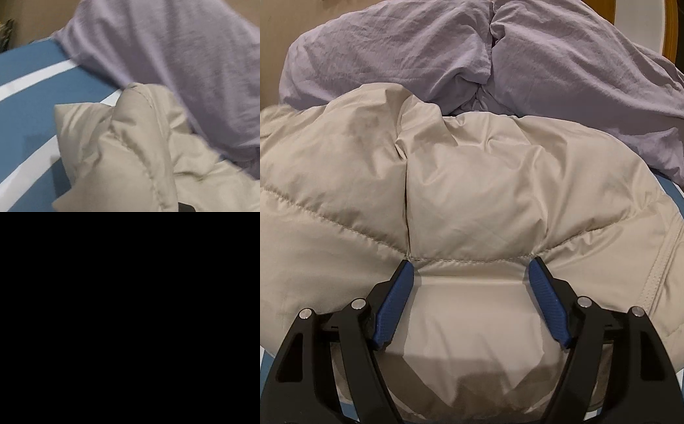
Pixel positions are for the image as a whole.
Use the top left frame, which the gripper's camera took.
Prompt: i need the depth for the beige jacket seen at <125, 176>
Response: 2.9 inches

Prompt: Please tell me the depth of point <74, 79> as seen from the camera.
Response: 14.7 inches

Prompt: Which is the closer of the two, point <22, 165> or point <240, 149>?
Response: point <22, 165>

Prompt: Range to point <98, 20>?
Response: 15.7 inches

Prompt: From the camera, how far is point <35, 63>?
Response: 13.8 inches

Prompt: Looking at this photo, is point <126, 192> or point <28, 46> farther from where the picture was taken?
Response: point <28, 46>

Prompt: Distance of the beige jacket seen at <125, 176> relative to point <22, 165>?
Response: 7.1 inches

